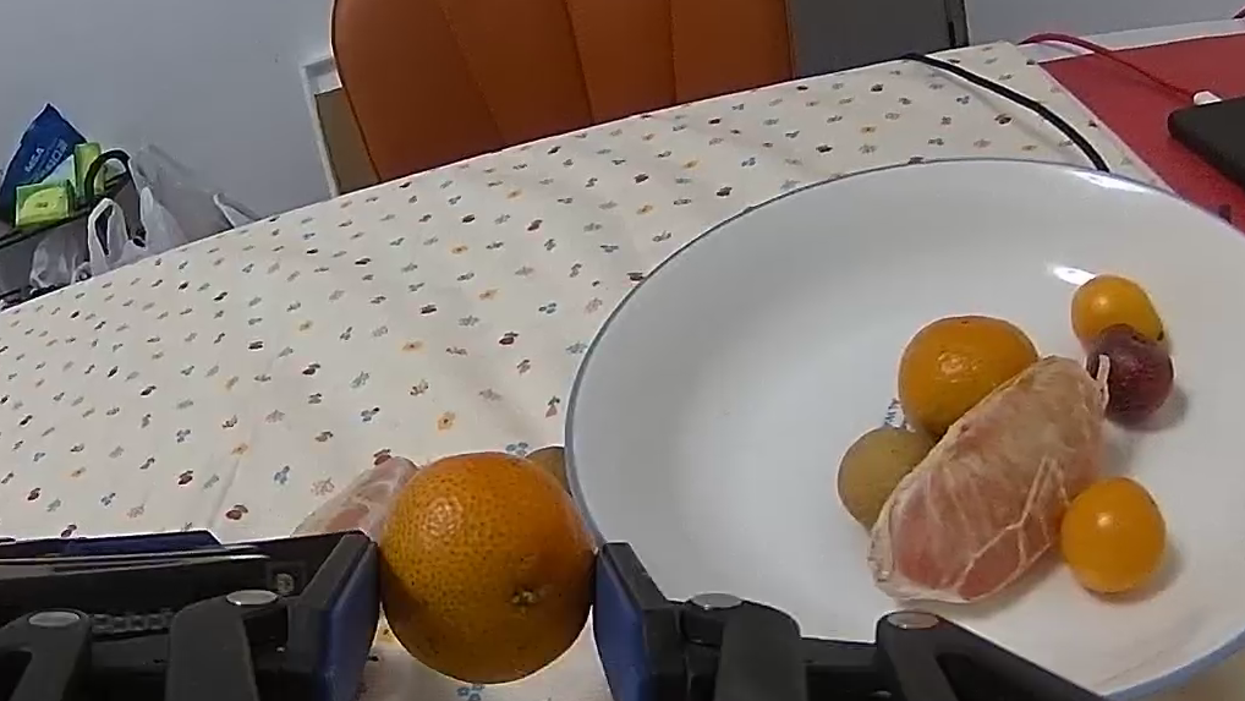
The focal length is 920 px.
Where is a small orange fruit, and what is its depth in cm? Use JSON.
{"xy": [482, 547], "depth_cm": 12.5}
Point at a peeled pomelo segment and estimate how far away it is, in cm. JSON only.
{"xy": [971, 519], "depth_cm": 17.5}
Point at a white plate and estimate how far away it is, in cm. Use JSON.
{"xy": [720, 398], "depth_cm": 26.5}
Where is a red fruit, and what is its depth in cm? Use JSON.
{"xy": [1135, 365], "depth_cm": 19.5}
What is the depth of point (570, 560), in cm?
12.9
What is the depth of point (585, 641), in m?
0.222
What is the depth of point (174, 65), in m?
1.916
